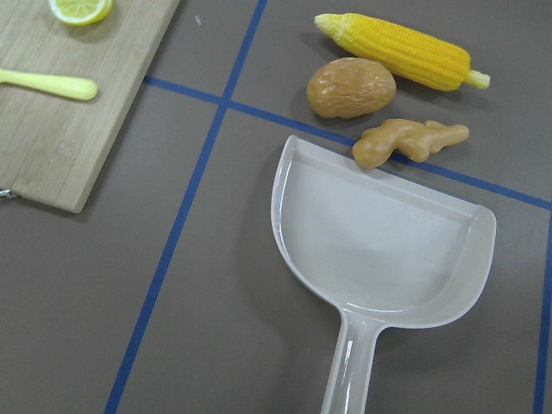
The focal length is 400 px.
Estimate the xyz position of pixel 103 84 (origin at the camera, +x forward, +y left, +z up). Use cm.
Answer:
(42.0, 18.2, 13.0)

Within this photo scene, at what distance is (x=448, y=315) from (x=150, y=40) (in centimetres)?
41.3

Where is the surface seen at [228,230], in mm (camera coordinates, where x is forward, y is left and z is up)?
(410, 49, -22)

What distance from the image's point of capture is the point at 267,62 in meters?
0.47

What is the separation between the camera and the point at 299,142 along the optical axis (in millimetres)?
439

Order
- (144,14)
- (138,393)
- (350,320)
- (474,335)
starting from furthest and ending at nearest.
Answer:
(144,14), (474,335), (138,393), (350,320)

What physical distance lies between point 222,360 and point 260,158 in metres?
0.21

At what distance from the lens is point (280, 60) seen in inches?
18.51

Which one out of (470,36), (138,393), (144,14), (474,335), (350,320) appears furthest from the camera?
(470,36)

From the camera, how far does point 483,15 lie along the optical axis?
0.52 m

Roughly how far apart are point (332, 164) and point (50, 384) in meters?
0.34

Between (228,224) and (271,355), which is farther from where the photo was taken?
(228,224)

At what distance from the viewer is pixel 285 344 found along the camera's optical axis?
386mm

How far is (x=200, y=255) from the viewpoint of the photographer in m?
0.40

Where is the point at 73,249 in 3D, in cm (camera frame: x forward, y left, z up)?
(39.0, 19.7, -3.9)

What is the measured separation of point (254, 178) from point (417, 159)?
0.18 meters

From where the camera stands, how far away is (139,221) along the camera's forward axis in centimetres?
40.4

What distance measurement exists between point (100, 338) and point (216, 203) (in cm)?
16.7

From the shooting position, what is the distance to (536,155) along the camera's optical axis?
0.47 metres

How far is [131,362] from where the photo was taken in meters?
0.37

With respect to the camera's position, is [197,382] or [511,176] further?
[511,176]

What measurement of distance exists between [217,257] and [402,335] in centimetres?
20.0

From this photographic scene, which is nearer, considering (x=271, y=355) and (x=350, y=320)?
(x=350, y=320)
